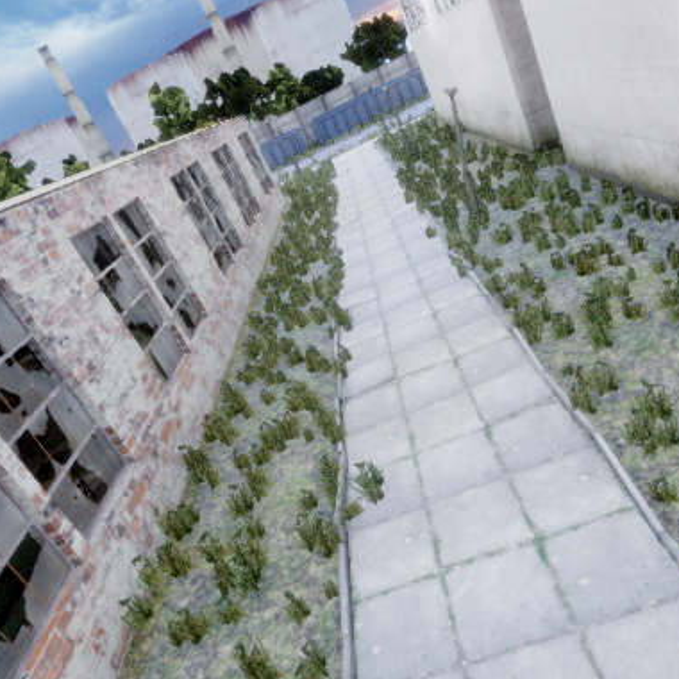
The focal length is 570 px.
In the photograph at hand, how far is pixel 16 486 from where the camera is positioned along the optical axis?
6.27 metres

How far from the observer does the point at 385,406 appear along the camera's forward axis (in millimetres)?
9030

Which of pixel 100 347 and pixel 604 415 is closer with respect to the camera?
pixel 604 415

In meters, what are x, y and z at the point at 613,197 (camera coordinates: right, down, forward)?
(5.63, -2.94, 11.75)

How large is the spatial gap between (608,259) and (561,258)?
82cm

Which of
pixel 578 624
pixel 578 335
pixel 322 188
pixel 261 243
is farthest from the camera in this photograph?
pixel 322 188

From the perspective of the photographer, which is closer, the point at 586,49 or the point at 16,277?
the point at 16,277

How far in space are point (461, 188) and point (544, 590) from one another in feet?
44.4

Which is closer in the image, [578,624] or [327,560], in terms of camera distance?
[578,624]

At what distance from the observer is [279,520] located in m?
7.72

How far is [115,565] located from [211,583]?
1.23 metres

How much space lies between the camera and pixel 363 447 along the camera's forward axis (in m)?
8.33

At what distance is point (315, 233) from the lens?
20.4 meters

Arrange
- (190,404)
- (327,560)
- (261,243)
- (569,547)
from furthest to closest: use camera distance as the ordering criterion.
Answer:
(261,243) > (190,404) > (327,560) > (569,547)

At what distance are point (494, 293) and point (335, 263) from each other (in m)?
6.44

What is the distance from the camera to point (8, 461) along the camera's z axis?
6250 mm

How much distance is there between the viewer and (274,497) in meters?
8.22

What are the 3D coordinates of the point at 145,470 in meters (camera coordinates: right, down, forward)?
(-2.94, 1.97, 8.67)

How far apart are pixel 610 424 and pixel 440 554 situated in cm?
249

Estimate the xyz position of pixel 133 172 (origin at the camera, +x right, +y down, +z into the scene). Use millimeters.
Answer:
(-4667, -3782, 12756)

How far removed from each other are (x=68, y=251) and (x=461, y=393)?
6.51m

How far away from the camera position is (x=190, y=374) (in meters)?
11.5

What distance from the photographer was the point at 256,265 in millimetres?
19971
